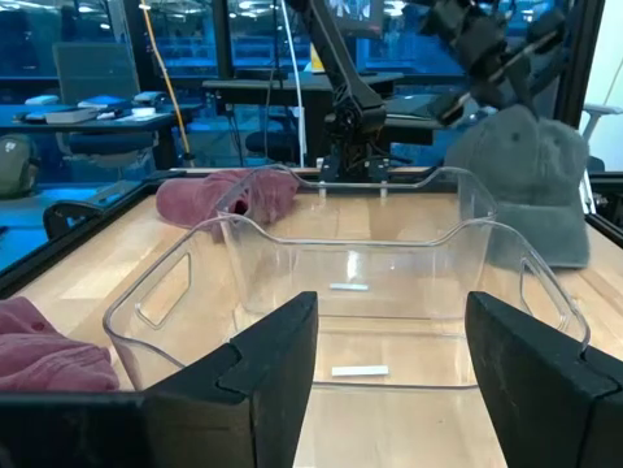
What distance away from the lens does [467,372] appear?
326 mm

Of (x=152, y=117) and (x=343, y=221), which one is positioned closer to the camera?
(x=343, y=221)

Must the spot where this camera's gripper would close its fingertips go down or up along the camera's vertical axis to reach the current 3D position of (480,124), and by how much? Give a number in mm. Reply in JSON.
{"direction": "up", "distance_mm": 159}

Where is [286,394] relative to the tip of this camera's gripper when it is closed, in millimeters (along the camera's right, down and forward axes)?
(-26, 8, -32)

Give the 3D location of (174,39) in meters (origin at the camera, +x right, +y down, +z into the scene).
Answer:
(-0.912, -1.308, 2.944)

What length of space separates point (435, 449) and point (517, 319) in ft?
0.730

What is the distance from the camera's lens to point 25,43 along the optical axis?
323.3 centimetres

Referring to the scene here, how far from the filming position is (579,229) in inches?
18.54

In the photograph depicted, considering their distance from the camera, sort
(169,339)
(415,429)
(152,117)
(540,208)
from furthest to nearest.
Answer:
(152,117) → (540,208) → (169,339) → (415,429)

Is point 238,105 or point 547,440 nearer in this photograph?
point 547,440

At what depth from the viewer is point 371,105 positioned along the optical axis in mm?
693

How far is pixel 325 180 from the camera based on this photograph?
762 mm

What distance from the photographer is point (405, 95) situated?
138.9 centimetres

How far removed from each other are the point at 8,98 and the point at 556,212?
395.9 cm

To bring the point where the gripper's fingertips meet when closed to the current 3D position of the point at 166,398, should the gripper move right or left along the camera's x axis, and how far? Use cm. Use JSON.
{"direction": "left", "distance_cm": 3.5}

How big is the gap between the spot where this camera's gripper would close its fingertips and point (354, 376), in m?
0.241

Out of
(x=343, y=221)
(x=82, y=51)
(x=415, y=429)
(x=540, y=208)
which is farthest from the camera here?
(x=82, y=51)

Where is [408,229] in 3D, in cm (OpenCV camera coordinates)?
(14.3, -0.7, 60.6)

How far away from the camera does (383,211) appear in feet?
2.222

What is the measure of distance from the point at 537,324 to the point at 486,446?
0.757 feet

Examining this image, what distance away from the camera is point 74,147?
80.20 inches

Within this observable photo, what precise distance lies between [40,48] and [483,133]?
3.680 m

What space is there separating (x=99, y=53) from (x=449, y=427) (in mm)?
3361

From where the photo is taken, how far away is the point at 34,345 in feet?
1.063

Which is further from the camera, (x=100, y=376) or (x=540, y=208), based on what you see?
(x=540, y=208)

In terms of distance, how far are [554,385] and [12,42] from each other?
4.079 metres

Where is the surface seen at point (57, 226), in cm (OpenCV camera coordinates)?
(-35.8, -1.0, 63.5)
